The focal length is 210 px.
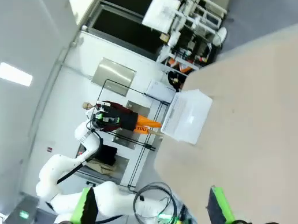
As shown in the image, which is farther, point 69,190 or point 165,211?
point 69,190

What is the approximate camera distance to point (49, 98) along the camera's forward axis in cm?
398.7

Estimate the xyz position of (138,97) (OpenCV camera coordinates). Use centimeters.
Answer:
(-22.1, -30.0, 434.5)

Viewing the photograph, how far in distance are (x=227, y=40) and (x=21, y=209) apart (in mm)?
5139

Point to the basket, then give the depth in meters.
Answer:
(187, 117), 0.944 meters

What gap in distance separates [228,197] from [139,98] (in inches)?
154.20

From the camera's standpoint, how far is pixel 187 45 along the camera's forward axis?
9.954 ft

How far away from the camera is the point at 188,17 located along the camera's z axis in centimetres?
295.5

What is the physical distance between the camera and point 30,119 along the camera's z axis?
3417mm

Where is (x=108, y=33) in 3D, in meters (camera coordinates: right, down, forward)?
(-0.847, -1.675, 4.204)

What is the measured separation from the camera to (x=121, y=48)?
13.975 feet

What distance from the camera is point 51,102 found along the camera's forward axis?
400.1 cm

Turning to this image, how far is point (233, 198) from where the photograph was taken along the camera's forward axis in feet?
1.531

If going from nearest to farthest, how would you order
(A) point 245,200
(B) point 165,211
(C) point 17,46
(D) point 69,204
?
(A) point 245,200 → (D) point 69,204 → (B) point 165,211 → (C) point 17,46

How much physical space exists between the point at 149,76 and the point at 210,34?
1.561 metres

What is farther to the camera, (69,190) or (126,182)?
(126,182)

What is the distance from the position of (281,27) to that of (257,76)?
171.2cm

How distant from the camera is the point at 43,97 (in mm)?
3737
